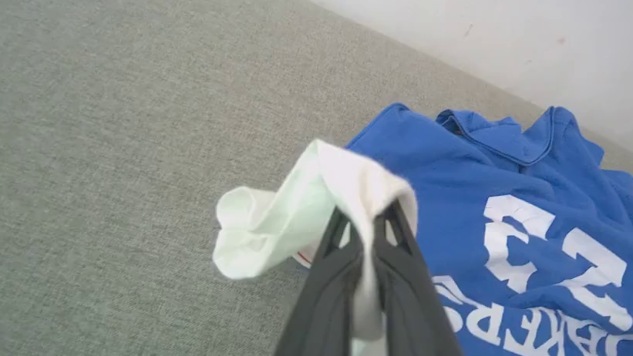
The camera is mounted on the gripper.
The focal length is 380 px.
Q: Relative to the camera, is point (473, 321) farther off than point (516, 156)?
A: no
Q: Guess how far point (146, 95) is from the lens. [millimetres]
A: around 256 mm
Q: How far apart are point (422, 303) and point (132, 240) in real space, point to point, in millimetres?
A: around 176 mm
